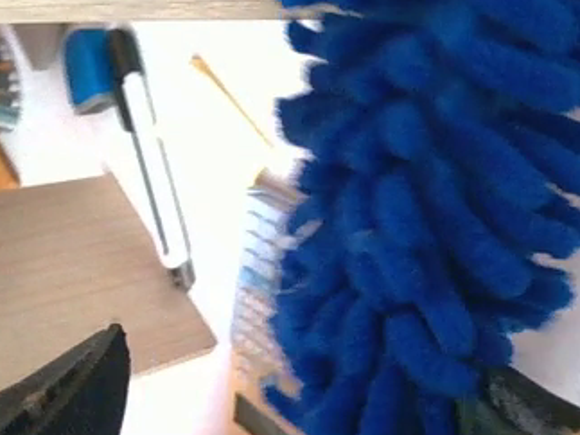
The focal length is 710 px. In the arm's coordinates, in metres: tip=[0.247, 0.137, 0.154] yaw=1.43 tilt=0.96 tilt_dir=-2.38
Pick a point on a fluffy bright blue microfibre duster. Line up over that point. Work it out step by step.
Fluffy bright blue microfibre duster: at (469, 36)
Spot straight below the gripper: (316, 340)
Error right in the image: about 0.023 m
Error up in the image: about 0.063 m
Image right, in the arm's axes = (cos(yaw), sin(yaw)) = (cos(1.43), sin(1.43)) = (0.140, 0.990)
Image up, in the arm's axes = (-sin(yaw), cos(yaw)) = (-0.990, 0.140)
Move = error right * image right + error up * image up = 0.023 * (0.140, 0.990) + 0.063 * (-0.990, 0.140) = (-0.059, 0.032) m
Target = tip + move = (0.247, 0.137) + (-0.059, 0.032) = (0.188, 0.169) m
Distance to move = sqrt((-0.059)^2 + 0.032^2) = 0.067 m
Lined up before moving (within 0.02 m)? 0.067 >= 0.02, so no
